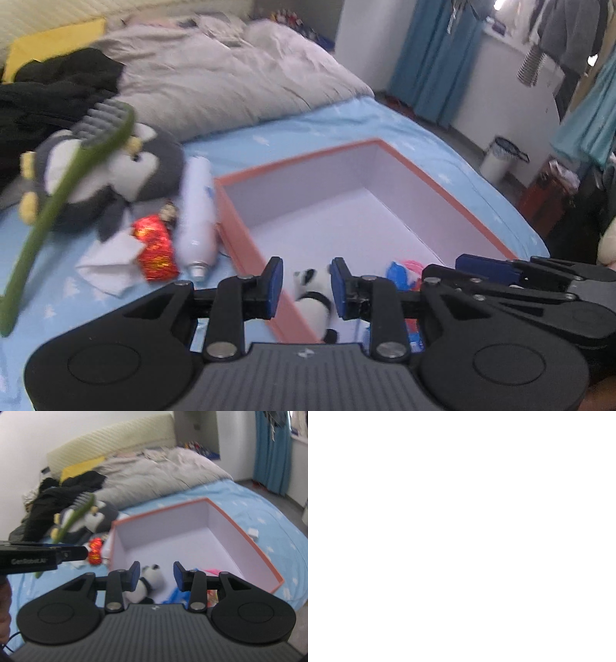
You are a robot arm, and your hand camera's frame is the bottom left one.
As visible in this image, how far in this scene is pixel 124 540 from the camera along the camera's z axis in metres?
0.463

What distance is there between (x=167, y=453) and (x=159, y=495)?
771mm

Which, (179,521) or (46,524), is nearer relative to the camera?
(179,521)

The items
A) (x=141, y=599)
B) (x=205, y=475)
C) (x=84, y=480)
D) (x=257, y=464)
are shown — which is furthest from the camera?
(x=257, y=464)

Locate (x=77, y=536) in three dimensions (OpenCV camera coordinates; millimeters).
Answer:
(-331, 26, 537)

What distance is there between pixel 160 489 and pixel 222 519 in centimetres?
38.5

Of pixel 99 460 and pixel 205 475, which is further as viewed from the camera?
pixel 99 460

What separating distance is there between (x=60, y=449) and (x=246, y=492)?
216.6 centimetres

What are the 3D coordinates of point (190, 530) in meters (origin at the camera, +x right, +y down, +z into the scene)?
(0.118, -0.002, 0.493)

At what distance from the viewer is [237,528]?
0.307 metres

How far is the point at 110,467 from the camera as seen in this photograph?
39.39 inches

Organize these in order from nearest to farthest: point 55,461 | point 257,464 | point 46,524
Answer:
point 46,524, point 55,461, point 257,464

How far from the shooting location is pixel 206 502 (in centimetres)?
43.8

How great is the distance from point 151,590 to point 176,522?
0.236m

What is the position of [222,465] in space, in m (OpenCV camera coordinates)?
(0.880, -0.873, 1.624)

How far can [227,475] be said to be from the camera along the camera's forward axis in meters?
0.824

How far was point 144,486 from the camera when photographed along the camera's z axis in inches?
26.26

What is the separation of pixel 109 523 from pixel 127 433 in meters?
1.586

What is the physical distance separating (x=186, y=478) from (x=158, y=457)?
1.815 feet

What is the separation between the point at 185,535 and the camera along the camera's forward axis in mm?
487

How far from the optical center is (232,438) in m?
1.396

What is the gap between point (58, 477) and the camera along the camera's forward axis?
160.5cm
